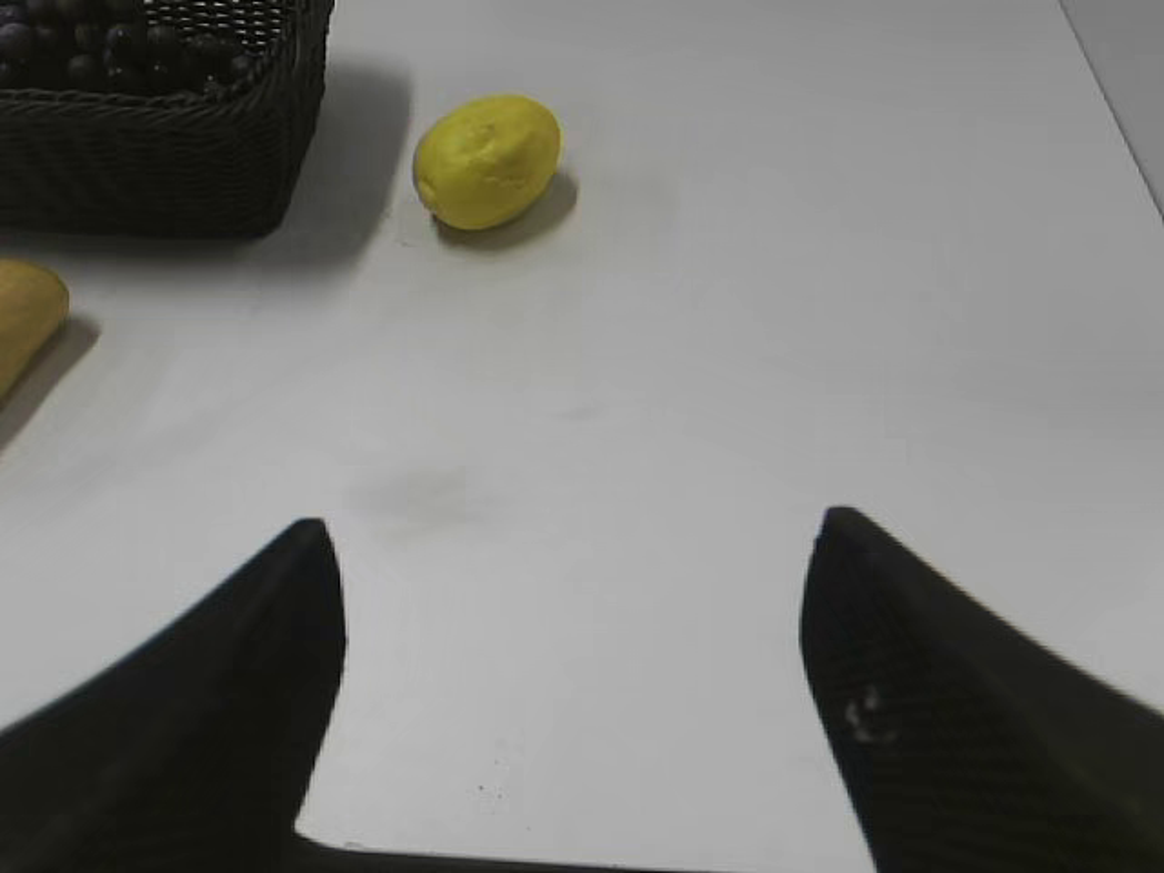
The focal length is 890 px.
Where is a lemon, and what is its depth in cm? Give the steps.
Position in the image: (486, 162)
Edges: (427, 210), (551, 111)
Span in the image = √((551 − 427)² + (210 − 111)²) = 159 px
Actual span ≈ 8.1 cm
Depth = focal length × actual span / span in the image = 890 × 8.1 / 159 = 45.3 cm
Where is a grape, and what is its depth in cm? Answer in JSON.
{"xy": [110, 44], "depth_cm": 47.9}
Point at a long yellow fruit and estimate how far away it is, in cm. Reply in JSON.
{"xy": [20, 319], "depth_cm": 38.6}
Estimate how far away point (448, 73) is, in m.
0.557
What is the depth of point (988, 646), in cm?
8.5
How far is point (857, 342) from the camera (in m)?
0.426
